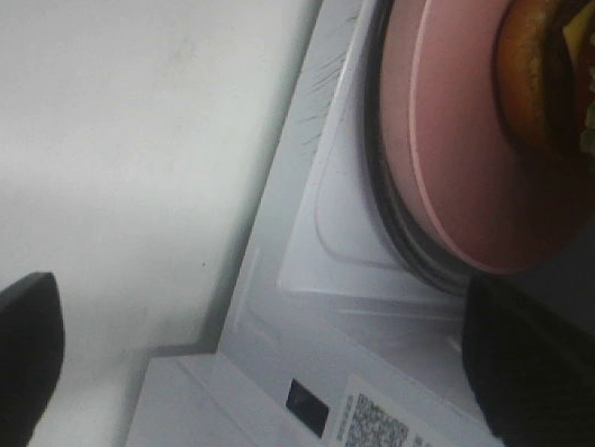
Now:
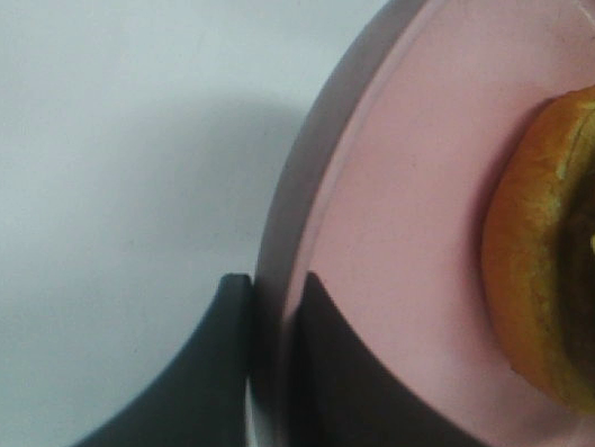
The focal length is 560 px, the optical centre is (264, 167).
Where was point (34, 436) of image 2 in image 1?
out of view
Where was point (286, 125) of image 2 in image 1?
out of view
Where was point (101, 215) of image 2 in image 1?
out of view
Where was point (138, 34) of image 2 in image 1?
out of view
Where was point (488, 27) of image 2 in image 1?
out of view
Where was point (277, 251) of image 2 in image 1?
moved
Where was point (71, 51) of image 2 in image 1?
out of view
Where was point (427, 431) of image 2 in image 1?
on the gripper
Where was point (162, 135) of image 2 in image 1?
out of view
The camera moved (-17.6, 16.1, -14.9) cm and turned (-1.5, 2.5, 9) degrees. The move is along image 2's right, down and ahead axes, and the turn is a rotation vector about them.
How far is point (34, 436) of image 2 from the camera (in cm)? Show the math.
Match in image 1: out of view, so can't triangulate
Estimated depth ≈ 25.7 cm
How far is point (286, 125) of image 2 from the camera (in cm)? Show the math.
Match in image 1: out of view, so can't triangulate
Estimated depth ≈ 33.5 cm
